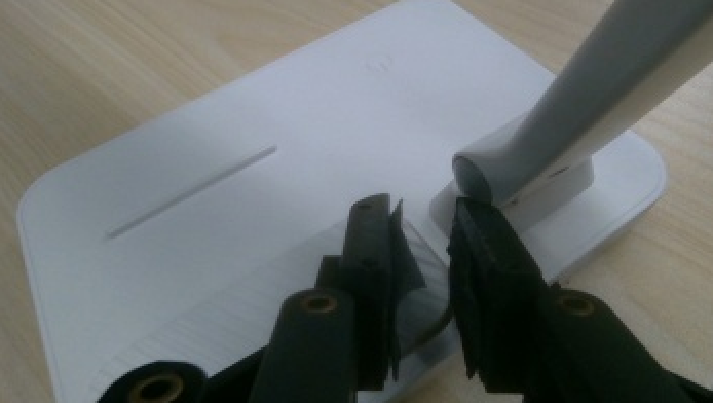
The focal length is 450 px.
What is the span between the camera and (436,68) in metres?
0.165

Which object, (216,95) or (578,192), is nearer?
(578,192)

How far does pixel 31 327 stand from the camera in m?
0.140

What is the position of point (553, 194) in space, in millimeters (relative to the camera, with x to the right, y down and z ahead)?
(52, -2, 114)

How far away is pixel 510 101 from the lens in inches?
6.02

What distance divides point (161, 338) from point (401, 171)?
8.2 centimetres

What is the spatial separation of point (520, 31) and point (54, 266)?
192mm

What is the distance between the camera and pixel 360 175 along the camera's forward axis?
0.143m

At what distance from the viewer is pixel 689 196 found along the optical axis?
5.45 inches

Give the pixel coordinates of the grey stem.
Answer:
(605, 72)

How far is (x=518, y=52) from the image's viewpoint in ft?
0.543

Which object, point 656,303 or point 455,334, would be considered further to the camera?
point 656,303

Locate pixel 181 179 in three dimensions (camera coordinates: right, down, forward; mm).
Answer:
(-58, -7, 152)

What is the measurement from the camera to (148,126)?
168mm

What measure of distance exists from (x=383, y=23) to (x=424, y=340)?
5.20 inches

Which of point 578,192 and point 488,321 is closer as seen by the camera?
point 488,321

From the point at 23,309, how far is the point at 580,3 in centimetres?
24.1

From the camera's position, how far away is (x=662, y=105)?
0.158 metres
